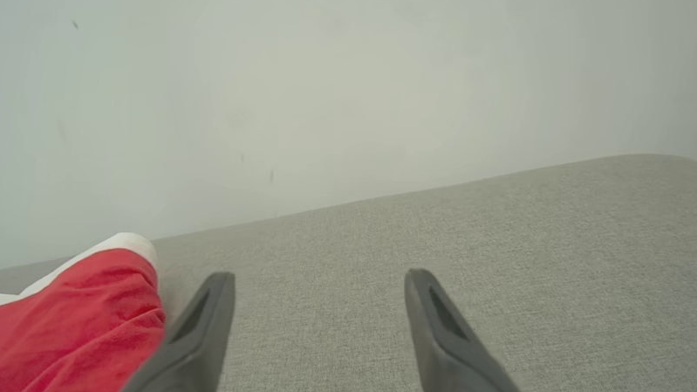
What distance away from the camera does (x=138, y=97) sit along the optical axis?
594 millimetres

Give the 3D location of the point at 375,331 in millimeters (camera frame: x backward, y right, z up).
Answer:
(-260, 17, -85)

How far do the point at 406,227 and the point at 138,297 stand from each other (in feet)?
0.745

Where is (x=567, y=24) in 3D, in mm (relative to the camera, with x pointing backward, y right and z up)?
(-557, 263, 203)

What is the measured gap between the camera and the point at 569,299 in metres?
0.259

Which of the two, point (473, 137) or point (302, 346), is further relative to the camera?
point (473, 137)

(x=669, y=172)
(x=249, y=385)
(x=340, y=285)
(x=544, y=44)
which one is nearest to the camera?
(x=249, y=385)

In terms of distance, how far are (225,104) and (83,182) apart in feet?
0.840

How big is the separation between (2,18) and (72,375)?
559 mm

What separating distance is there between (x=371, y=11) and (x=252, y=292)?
1.274ft

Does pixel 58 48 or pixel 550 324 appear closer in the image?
pixel 550 324

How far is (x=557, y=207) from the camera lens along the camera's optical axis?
37.6 cm

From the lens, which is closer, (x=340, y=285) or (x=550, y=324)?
(x=550, y=324)

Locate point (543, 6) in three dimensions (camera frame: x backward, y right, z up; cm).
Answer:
(-55.2, 23.1, 22.1)

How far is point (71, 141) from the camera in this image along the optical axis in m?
0.614

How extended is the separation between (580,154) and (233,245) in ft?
1.587

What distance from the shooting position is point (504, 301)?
0.267 m

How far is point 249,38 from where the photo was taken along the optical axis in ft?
1.869

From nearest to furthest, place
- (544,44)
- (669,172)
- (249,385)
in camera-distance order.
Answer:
(249,385) < (669,172) < (544,44)

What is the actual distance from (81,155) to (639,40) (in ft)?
2.484

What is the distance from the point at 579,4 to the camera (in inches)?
21.64

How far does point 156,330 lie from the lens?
0.269 meters

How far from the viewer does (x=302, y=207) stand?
64.5cm
